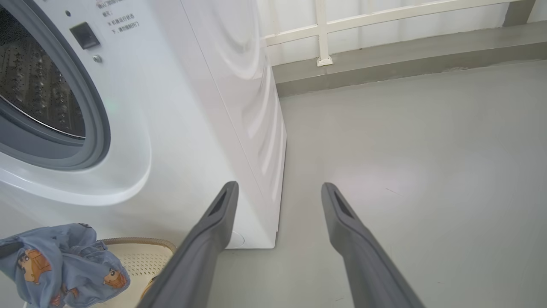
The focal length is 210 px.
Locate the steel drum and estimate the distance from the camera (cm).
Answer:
(39, 90), 40.4 cm

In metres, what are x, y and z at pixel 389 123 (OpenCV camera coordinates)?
(0.383, -0.098, 0.695)

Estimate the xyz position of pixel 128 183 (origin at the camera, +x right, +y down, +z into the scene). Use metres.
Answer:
(-0.249, 0.052, 0.362)

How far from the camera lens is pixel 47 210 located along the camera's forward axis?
0.441 m

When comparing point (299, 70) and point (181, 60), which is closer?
point (181, 60)

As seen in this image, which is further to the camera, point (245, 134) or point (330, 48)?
point (330, 48)

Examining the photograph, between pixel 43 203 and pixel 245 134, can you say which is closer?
pixel 245 134

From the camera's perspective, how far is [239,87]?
0.339 m

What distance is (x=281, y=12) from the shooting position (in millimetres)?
927

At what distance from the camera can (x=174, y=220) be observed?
0.404 metres

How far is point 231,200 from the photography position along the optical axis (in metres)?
0.091

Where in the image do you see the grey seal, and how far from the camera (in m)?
(94, 119), 0.273 m

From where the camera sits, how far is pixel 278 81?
97.6 cm

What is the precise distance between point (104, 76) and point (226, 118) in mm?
143

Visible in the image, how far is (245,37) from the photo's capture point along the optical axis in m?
0.383

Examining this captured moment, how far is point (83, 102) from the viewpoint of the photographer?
0.836 feet

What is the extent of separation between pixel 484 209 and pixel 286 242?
41.6 centimetres

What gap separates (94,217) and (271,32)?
0.945 meters

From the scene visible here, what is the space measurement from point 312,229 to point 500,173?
1.489 feet
